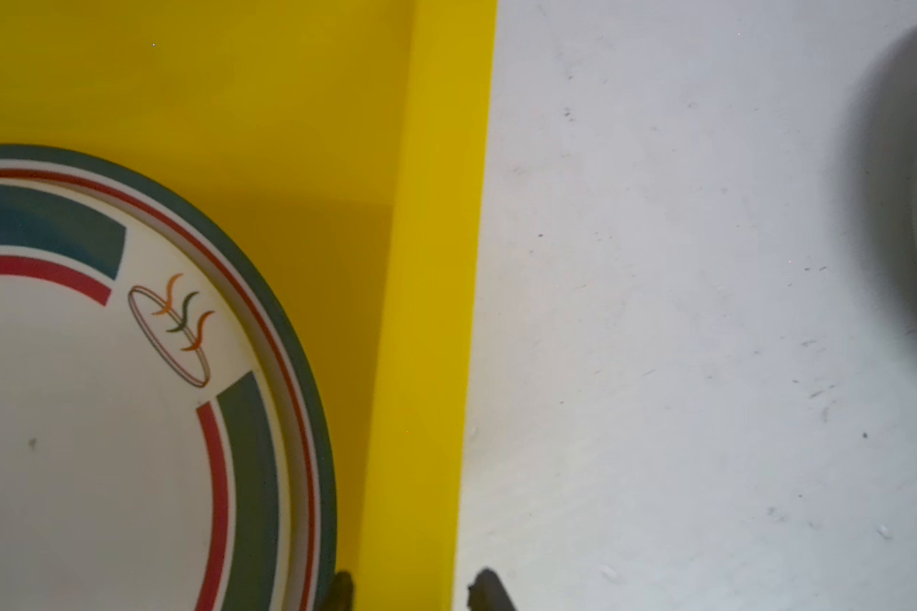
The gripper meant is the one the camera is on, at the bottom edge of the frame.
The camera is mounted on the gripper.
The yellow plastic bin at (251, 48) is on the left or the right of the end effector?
left
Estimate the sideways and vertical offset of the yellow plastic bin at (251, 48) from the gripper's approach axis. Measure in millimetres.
left by 40 millimetres and up by 90 millimetres
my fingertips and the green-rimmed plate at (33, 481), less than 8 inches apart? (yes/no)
yes
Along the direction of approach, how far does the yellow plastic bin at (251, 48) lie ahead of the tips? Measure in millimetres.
73 millimetres
